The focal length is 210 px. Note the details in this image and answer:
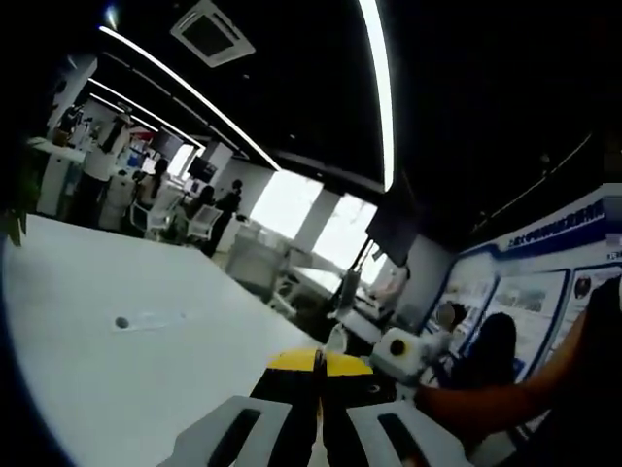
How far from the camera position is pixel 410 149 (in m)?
2.368

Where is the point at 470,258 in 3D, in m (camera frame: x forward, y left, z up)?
(3.038, -2.714, -0.074)

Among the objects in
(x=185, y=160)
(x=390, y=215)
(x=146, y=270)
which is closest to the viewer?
(x=146, y=270)

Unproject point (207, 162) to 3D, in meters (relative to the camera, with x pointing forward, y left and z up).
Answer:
(2.906, 1.970, 1.572)

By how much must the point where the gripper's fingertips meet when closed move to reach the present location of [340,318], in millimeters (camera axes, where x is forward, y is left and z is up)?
(862, -97, -268)

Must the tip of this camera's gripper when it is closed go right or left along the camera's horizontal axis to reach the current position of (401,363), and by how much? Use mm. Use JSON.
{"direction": "right", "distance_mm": 104}

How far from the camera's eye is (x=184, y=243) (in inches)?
106.14

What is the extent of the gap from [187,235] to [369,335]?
288.2cm

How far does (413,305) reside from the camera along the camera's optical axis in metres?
4.057

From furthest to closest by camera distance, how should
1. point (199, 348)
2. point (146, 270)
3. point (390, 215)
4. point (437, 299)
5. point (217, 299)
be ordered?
point (437, 299) > point (390, 215) > point (217, 299) > point (146, 270) > point (199, 348)

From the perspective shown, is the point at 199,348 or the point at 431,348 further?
the point at 199,348

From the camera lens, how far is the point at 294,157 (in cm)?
445.4

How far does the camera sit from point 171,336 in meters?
0.391

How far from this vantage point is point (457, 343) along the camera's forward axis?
1.985 m

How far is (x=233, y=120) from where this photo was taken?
3.264m

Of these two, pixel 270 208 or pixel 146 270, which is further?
pixel 270 208

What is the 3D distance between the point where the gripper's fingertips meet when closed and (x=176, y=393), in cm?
37.8

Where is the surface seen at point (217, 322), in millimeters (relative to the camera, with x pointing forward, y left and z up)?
(586, 341, -223)

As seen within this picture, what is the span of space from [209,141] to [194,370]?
688.9 centimetres

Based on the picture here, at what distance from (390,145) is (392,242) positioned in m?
1.554

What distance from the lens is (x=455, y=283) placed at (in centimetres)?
327.3

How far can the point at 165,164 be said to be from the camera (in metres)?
1.890

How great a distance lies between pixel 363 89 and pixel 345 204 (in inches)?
132.49

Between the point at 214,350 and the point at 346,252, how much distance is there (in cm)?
448.2

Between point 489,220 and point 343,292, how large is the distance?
318.7cm

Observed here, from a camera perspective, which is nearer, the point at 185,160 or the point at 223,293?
the point at 223,293

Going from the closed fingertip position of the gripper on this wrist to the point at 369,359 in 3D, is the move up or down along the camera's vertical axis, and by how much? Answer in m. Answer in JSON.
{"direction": "down", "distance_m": 0.101}
